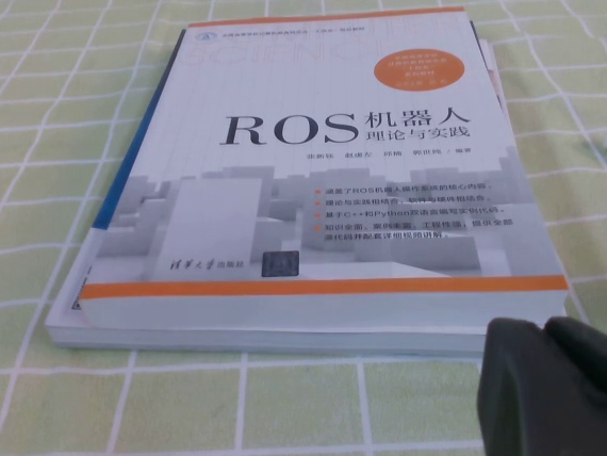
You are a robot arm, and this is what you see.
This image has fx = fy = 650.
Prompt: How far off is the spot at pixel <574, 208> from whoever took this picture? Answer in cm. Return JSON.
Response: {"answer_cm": 32.0}

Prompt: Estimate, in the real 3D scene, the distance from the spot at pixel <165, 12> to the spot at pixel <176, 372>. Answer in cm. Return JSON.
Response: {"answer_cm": 38.2}

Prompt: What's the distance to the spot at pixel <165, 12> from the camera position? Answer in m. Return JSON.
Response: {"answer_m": 0.562}

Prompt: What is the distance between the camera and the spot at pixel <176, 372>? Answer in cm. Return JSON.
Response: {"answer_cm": 28.0}

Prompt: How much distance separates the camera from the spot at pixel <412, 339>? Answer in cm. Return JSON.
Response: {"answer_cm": 26.2}

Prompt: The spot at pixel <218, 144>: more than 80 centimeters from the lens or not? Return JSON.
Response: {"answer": false}

